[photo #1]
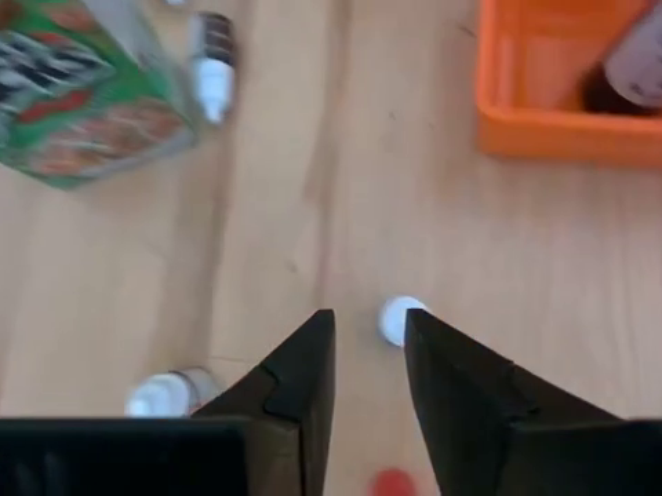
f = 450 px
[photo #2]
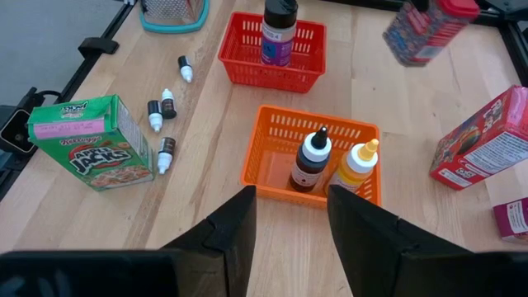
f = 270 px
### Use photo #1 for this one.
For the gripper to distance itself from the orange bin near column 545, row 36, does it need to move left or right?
Left

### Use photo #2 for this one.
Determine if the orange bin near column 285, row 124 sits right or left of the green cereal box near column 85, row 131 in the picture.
Right

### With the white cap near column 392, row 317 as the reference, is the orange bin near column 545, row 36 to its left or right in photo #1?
Right

